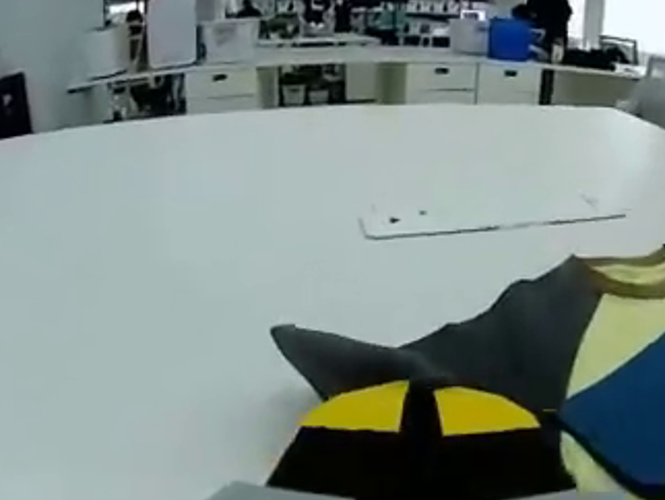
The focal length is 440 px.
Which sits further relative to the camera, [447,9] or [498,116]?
[447,9]

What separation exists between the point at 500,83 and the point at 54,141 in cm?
215.3

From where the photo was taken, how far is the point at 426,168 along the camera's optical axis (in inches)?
21.35

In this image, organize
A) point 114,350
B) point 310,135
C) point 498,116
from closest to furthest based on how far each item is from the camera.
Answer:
point 114,350, point 310,135, point 498,116

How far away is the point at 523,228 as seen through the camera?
39.3cm

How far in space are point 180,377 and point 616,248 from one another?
37.5 cm

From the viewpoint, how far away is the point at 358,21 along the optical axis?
17.045 ft

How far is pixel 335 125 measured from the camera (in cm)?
75.5

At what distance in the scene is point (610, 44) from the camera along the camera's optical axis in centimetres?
337.4

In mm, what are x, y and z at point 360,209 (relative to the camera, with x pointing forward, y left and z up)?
(444, -28, 41)

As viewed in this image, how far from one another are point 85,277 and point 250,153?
338 mm

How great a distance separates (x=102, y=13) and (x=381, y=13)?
381.9cm

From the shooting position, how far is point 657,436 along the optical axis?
161mm

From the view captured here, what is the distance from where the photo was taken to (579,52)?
7.192 ft

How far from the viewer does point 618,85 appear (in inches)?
94.40

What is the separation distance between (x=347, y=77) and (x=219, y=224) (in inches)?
178.62

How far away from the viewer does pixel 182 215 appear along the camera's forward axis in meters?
0.449

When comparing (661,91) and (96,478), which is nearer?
(96,478)

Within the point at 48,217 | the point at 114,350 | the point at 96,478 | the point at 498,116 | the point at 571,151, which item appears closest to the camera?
the point at 96,478

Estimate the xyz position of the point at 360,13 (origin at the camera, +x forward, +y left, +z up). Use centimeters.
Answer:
(515.8, -27.4, 309.9)

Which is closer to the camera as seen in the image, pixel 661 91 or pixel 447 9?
pixel 661 91

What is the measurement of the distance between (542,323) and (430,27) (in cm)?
570.7

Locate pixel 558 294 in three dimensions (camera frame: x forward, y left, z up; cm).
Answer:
(28.5, -16.2, -3.6)
